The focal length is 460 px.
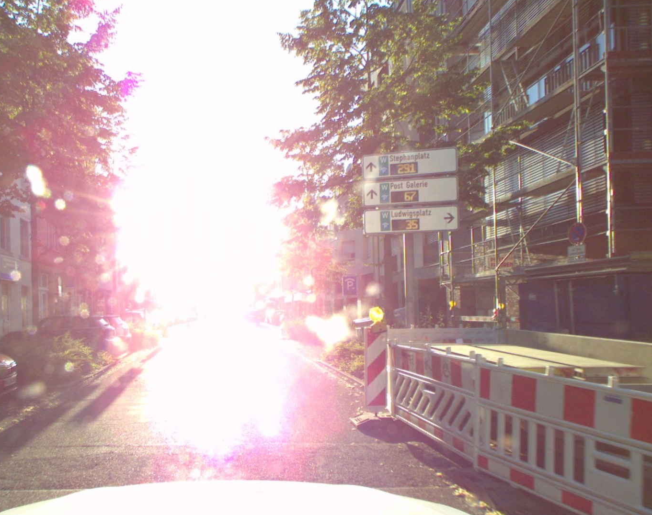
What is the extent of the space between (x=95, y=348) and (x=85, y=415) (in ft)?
22.3

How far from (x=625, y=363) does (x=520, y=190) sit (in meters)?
9.11

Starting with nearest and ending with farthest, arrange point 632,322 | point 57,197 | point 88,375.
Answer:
point 632,322
point 88,375
point 57,197

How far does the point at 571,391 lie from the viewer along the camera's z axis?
3622 mm

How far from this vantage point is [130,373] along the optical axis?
1049 centimetres

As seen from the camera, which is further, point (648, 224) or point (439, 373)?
point (648, 224)

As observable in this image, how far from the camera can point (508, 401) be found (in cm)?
404

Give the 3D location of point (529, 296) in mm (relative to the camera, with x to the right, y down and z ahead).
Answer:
(3190, 687, 8669)

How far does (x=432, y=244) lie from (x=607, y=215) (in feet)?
37.3

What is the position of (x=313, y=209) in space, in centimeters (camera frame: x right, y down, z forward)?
(-50, -124, 1299)

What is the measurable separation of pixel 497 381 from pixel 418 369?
5.62 feet

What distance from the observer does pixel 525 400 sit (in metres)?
3.92

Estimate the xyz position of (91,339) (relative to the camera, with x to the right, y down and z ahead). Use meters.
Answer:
(-7.85, 2.67, 14.03)

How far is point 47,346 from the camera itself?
9524 millimetres

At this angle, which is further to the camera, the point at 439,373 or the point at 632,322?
the point at 632,322

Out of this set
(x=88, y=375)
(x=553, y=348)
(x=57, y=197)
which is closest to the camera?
(x=553, y=348)

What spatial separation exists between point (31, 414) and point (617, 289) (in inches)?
330

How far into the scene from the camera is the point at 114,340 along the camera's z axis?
1451 centimetres

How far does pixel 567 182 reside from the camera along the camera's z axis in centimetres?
1290

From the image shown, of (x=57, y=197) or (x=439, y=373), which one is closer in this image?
(x=439, y=373)

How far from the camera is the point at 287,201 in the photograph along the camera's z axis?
13029 millimetres

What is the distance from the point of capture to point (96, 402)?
7141 mm

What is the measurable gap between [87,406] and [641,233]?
42.1 feet
